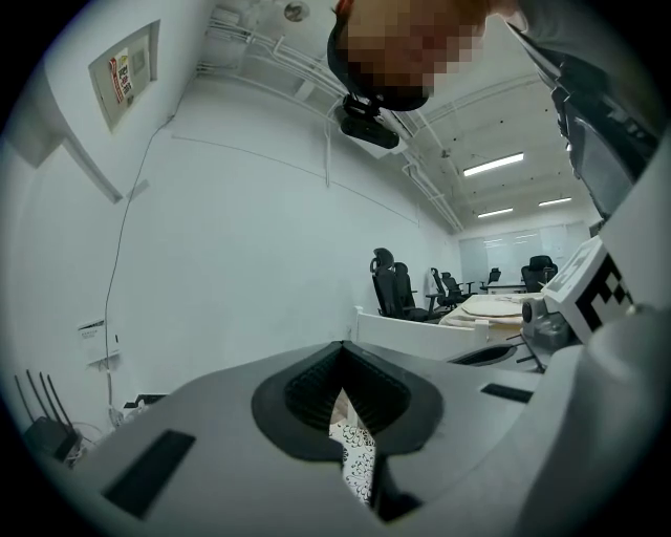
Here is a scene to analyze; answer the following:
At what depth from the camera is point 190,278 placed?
2.712ft

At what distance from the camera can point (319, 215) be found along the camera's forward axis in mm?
1535

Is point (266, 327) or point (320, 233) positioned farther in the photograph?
point (320, 233)

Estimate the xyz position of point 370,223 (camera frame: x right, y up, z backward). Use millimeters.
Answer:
(432, 575, -2040)

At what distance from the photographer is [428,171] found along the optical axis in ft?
9.661

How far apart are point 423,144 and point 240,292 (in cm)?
374.1

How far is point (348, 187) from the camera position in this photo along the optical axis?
1834 millimetres

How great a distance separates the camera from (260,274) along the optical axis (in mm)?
1143

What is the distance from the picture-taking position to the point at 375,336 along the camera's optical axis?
1.322 feet

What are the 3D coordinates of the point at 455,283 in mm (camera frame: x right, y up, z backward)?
(2764, -391, -3225)

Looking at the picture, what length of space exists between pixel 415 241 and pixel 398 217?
68.4 cm

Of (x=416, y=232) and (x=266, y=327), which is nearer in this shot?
(x=266, y=327)

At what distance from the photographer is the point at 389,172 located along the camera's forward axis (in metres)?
2.523

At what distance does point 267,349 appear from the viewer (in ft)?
3.659

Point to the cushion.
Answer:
(356, 462)

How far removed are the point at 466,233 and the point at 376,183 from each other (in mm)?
4833

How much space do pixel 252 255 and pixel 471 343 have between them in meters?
1.283

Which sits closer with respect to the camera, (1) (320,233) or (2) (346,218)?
(1) (320,233)
